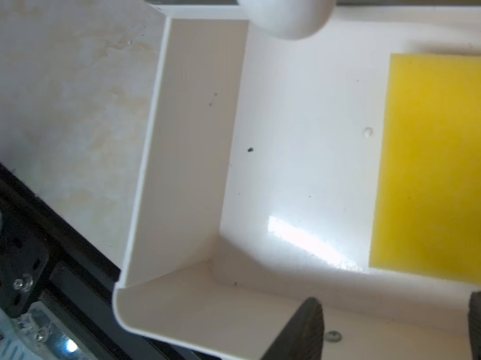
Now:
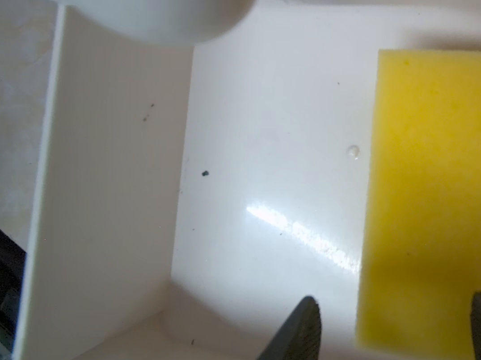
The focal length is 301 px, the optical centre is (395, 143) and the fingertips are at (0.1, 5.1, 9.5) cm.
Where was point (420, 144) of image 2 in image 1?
[419, 121]
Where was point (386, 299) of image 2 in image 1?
[392, 231]
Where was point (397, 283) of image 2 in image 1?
[401, 220]
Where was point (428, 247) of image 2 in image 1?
[423, 194]
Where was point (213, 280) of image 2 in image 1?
[253, 233]
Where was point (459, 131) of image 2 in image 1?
[447, 112]
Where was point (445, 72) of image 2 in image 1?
[437, 70]
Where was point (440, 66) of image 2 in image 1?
[434, 65]
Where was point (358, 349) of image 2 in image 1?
[370, 272]
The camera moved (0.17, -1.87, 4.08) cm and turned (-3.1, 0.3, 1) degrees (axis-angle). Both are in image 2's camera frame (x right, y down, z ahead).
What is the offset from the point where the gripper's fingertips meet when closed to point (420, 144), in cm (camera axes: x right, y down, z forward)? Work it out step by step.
Same point in image 1: (419, 121)
Lens distortion: small
Corrected for the turn = (419, 121) rotated by (3.1, -0.3, -1) degrees = (417, 104)
Disparity in y = 104 - 144 = -40 px
Pixels from centre = 104 - 143 = -39 px
Depth = (focal length * move down - pixels from centre * move ahead) / disparity = (301 * (-1.87) - (-39) * 4.08) / (-40) = (-562.87 - (-159.12)) / (-40) = -403.75 / (-40) = 10.1 cm
Right of the camera = (x - centre x) * depth / focal length = (420 - 395) * 10.1 / 301 = 0.8 cm
Down from the camera = (y - centre y) * depth / focal length = (144 - 143) * 10.1 / 301 = 0.0 cm
From the fingertips = (right, down, depth) - fingertips = (0.8, 0.0, 10.1) - (0.1, 5.1, 9.5) = (0.7, -5.1, 0.6) cm
Between the fingers? no
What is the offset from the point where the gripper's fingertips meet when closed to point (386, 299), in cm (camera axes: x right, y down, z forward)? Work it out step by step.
Same point in image 1: (392, 231)
Lens distortion: small
Corrected for the turn = (392, 231) rotated by (3.1, -0.3, -1) degrees = (392, 214)
Disparity in y = 214 - 299 = -85 px
Pixels from centre = 214 - 143 = 71 px
Depth = (focal length * move down - pixels from centre * move ahead) / disparity = (301 * (-1.87) - 71 * 4.08) / (-85) = (-562.87 - 289.68) / (-85) = -852.55 / (-85) = 10.0 cm
Right of the camera: about -0.3 cm
Down from the camera: about 4.9 cm
From the fingertips = (right, down, depth) - fingertips = (-0.3, 4.9, 10.0) - (0.1, 5.1, 9.5) = (-0.4, -0.2, 0.5) cm
Between the fingers? maybe
